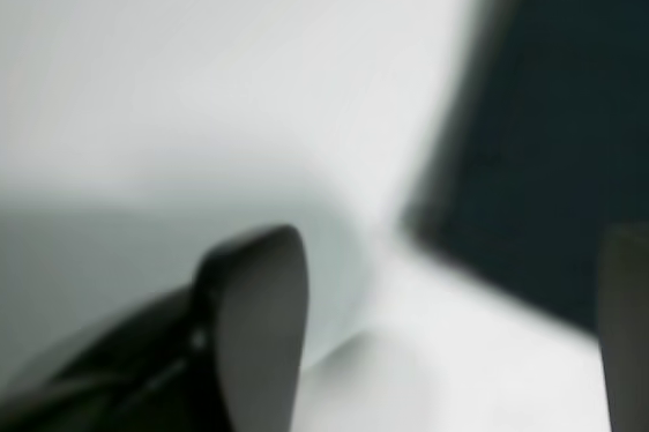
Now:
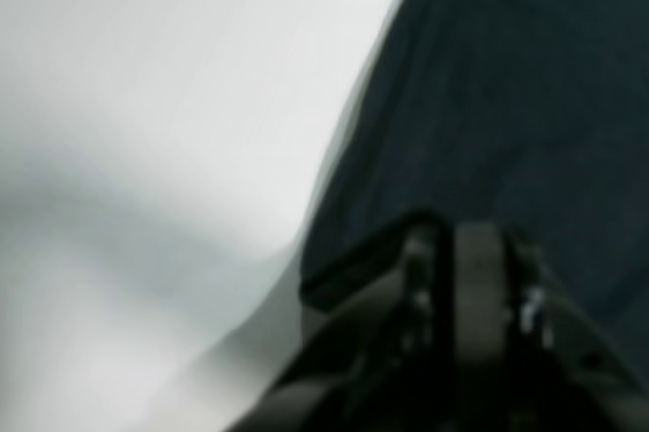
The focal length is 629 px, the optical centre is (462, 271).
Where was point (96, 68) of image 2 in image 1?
out of view
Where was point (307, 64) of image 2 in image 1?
out of view
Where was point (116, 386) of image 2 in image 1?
out of view
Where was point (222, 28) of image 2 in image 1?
out of view
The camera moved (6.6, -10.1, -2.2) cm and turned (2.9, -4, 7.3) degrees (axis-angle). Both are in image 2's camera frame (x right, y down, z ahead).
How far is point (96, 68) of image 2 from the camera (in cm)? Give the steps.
Match in image 1: out of view, so can't triangulate
Depth by eye ≈ 22.2 cm
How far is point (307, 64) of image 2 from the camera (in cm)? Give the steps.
Match in image 1: out of view, so can't triangulate
Depth by eye ≈ 25.1 cm
